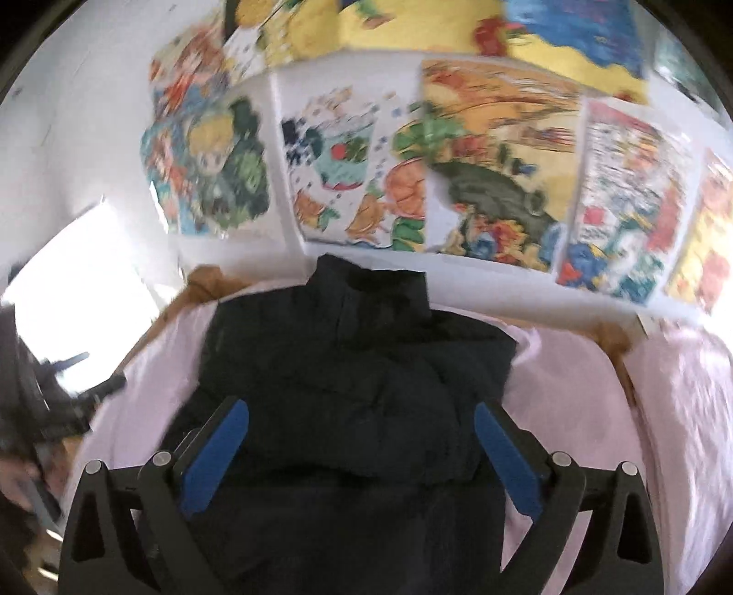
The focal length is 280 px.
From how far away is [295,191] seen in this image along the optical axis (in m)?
0.506

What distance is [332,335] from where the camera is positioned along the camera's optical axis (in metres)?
0.465

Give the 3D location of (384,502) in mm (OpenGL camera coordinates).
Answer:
(27, -227, -294)

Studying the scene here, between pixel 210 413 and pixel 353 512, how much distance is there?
0.832ft

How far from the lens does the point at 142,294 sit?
1.146 metres

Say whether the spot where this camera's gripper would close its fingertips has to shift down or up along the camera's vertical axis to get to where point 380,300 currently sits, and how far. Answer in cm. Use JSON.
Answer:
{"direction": "up", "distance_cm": 6.9}

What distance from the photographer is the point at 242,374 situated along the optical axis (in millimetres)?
403

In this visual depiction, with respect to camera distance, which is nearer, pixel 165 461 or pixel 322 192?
pixel 165 461

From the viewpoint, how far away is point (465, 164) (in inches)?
15.01

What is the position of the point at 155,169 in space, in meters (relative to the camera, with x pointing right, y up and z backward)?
(-0.594, 0.431, -0.564)

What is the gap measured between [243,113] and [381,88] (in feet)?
0.920

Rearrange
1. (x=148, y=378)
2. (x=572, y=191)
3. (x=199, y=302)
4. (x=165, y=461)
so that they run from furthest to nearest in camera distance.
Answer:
(x=199, y=302)
(x=148, y=378)
(x=572, y=191)
(x=165, y=461)

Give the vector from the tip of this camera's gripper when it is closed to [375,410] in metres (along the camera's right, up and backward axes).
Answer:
(0.017, -0.082, -0.223)

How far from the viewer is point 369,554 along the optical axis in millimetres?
236

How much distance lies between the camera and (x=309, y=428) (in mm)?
339

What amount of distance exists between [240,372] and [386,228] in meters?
0.361

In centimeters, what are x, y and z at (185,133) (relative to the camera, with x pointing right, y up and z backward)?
(-42.2, 44.4, -46.6)

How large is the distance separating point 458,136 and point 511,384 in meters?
0.404

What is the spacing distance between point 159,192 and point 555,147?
97.3cm

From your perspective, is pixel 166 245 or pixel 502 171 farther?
pixel 166 245

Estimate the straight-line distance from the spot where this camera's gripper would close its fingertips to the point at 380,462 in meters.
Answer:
0.246

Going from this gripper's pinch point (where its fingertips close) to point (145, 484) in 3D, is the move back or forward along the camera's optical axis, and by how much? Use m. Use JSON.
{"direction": "back", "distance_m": 0.079}

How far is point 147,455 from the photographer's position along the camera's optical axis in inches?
12.07

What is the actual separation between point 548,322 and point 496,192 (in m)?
0.310

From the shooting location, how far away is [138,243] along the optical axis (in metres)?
0.852

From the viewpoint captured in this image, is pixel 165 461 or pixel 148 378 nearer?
pixel 165 461

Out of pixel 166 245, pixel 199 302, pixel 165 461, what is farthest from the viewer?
pixel 166 245
